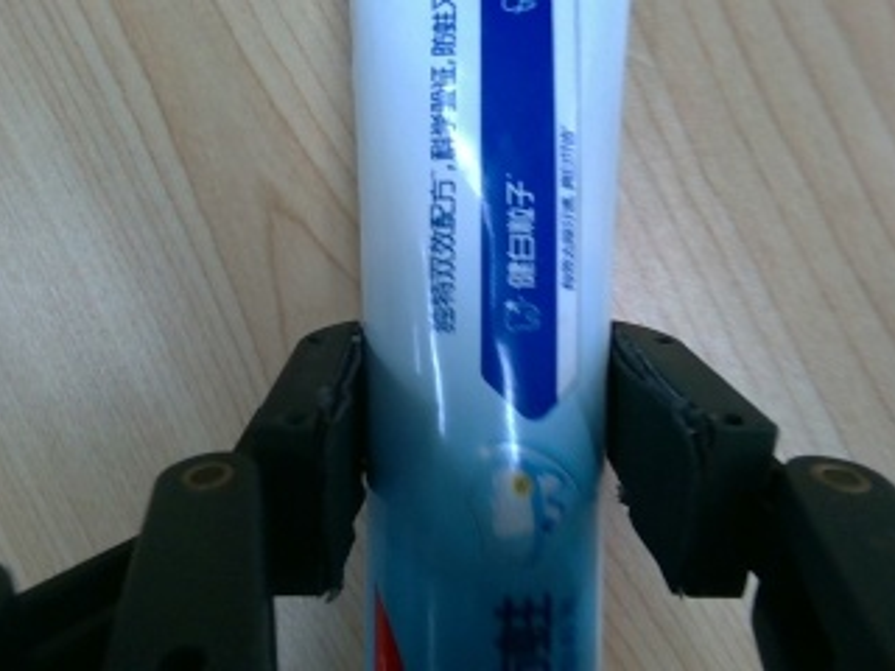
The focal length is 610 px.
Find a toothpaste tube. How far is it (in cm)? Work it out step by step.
Pixel: (488, 76)
Opposite edges: (367, 335), (608, 335)
Size in the image = 608 - 367 = 241 px
Physical size: about 3.2 cm
Distance = focal length * physical size / size in the image = 610 * 3.2 / 241 = 8.1 cm
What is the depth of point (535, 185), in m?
0.086
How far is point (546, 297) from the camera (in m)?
0.085
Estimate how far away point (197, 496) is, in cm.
6.2
